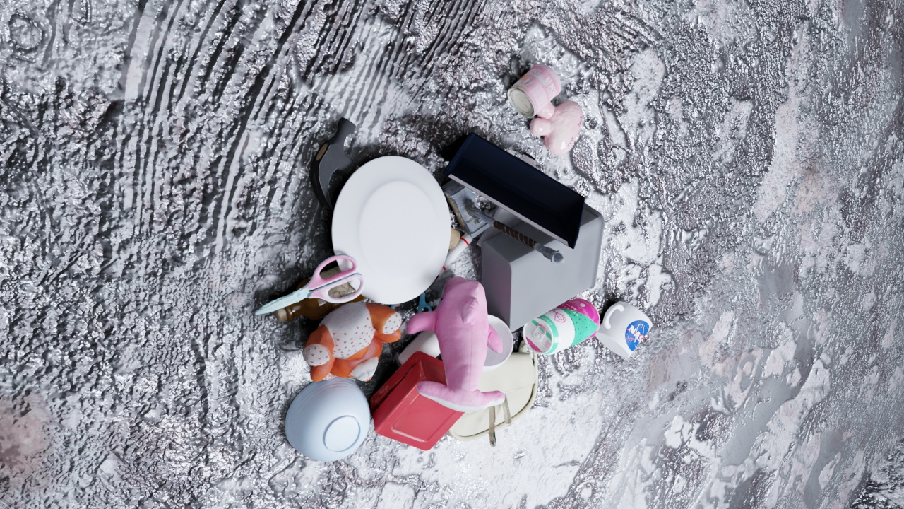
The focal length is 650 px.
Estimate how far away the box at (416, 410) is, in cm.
115.0
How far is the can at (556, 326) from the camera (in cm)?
132.2
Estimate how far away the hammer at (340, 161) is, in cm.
108.6
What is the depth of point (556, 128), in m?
1.203
